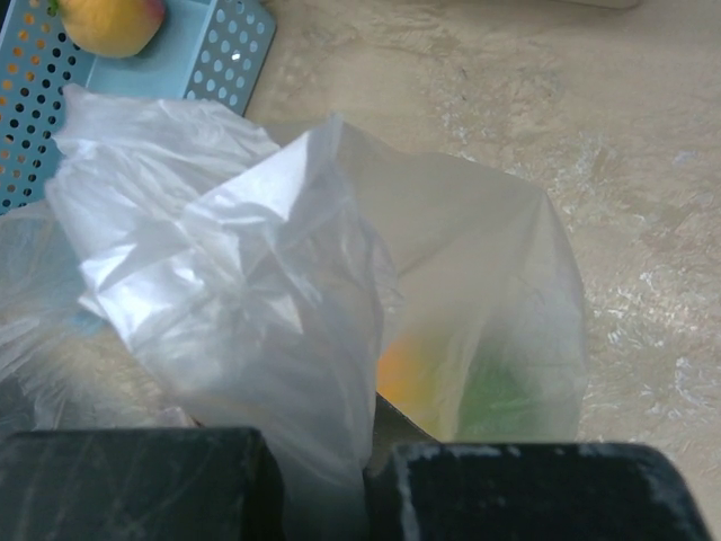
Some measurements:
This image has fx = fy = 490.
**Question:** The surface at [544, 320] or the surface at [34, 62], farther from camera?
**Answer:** The surface at [34, 62].

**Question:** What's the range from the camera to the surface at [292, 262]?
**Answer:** 100 mm.

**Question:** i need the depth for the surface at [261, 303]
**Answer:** 97 mm.

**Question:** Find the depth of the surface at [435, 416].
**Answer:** 311 mm.

